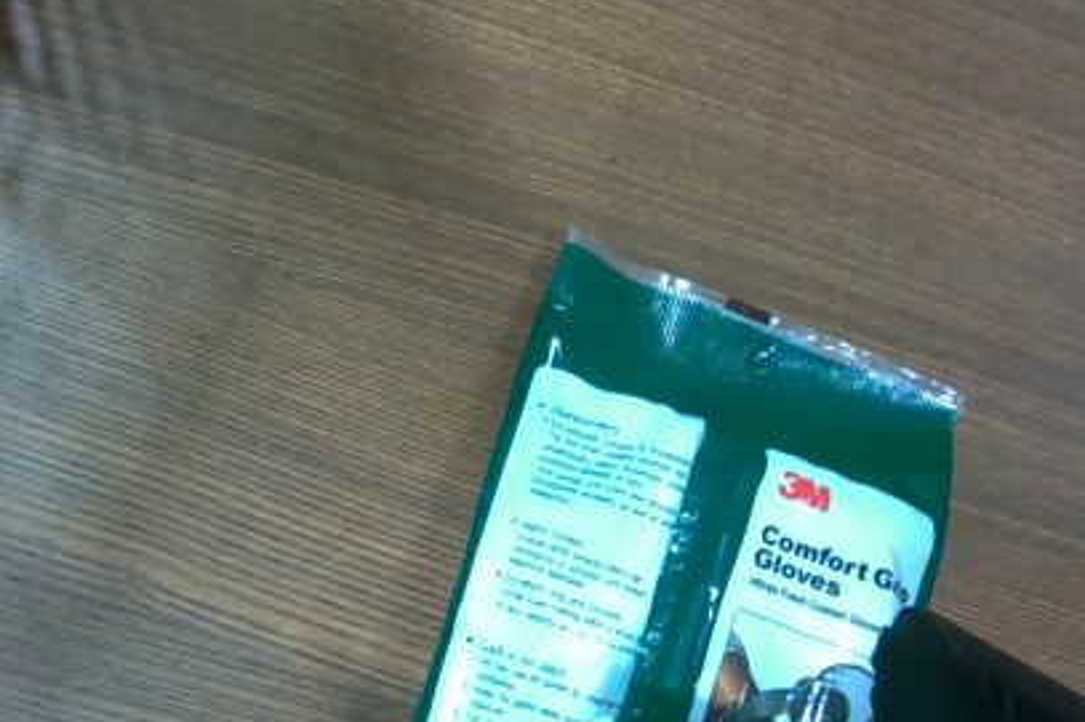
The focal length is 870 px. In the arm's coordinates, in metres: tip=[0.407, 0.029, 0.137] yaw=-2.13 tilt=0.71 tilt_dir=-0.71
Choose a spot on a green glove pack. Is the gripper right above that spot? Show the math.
Green glove pack: pixel (710, 531)
Spot straight below the gripper: (354, 608)
Error right in the picture ≈ 0.097 m
Error up in the picture ≈ 0.022 m
Picture right, in the arm's axes = (cos(yaw), sin(yaw)) = (cos(-2.13), sin(-2.13)) = (-0.531, -0.848)
Picture up, in the arm's axes = (-sin(yaw), cos(yaw)) = (0.848, -0.531)
Move = error right · picture right + error up · picture up = 0.097 · (-0.531, -0.848) + 0.022 · (0.848, -0.531) = (-0.033, -0.094) m
Goal = tip + move = (0.407, 0.029) + (-0.033, -0.094) = (0.374, -0.065) m
Length of the move = √((-0.033)² + (-0.094)²) = 0.100 m
Lined up (within 0.02 m)? 0.100 ≥ 0.02, so no
